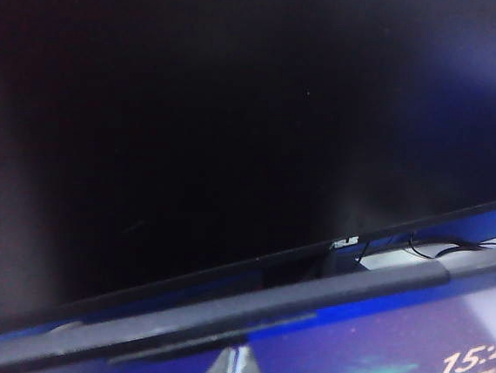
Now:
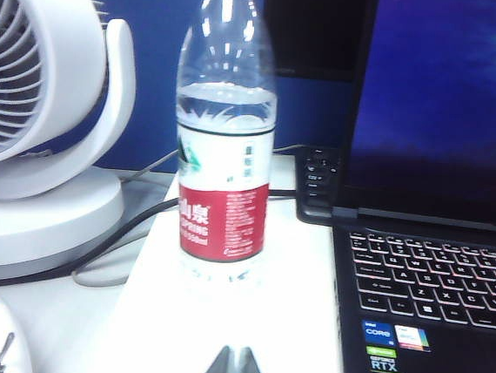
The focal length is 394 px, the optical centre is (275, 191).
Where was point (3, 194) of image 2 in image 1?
out of view
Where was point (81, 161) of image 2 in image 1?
out of view
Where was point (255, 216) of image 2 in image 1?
out of view
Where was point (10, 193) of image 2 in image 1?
out of view
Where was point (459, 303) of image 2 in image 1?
out of view
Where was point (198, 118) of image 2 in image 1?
out of view
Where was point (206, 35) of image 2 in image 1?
out of view
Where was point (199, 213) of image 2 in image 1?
out of view
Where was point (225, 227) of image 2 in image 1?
out of view
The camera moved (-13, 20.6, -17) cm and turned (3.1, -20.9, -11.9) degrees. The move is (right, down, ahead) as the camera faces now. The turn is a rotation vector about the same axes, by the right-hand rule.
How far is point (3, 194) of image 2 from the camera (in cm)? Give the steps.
Same point in image 1: out of view, so can't triangulate
Depth by eye ≈ 39.3 cm
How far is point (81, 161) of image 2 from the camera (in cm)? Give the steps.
Same point in image 1: out of view, so can't triangulate
Depth by eye ≈ 41.3 cm
